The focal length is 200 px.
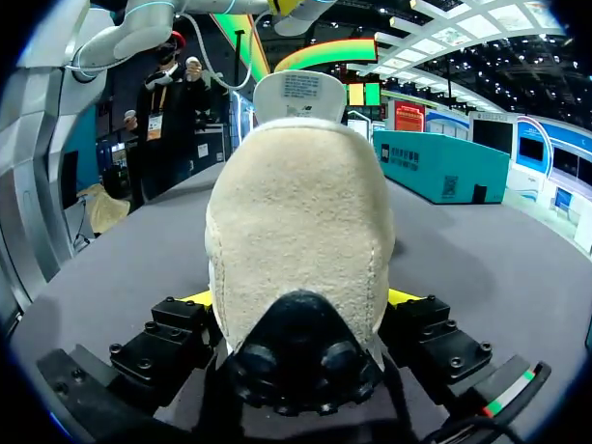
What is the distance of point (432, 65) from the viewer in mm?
4191

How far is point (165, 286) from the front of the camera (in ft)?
0.503

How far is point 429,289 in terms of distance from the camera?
0.478 ft

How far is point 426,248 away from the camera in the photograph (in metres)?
0.205

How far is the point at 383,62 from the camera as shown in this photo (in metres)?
5.036

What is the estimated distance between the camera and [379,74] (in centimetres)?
553.1

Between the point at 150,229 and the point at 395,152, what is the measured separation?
0.577 metres

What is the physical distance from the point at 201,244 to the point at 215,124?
258.2 centimetres

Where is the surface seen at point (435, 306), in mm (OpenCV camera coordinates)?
(58, 37, 67)

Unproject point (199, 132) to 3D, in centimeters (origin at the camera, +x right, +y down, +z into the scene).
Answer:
(-107.6, -97.7, 193.4)

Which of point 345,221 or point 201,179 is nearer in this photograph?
point 345,221

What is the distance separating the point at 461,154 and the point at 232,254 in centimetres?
44.4

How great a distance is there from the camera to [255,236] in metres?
0.061

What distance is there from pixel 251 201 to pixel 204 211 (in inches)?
11.73

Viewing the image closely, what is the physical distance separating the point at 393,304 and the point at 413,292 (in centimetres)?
8.6

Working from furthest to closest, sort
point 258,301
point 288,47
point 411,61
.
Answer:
1. point 288,47
2. point 411,61
3. point 258,301

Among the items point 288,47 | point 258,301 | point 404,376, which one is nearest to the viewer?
point 258,301

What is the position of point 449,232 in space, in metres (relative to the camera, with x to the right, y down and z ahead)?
(0.222, 0.017, 0.236)

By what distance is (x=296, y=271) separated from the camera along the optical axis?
59 mm

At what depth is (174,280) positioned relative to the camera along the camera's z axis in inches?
6.41

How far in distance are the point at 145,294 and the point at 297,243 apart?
16.9 cm

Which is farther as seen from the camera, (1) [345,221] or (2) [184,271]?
(2) [184,271]

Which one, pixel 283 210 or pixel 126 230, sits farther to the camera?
pixel 126 230
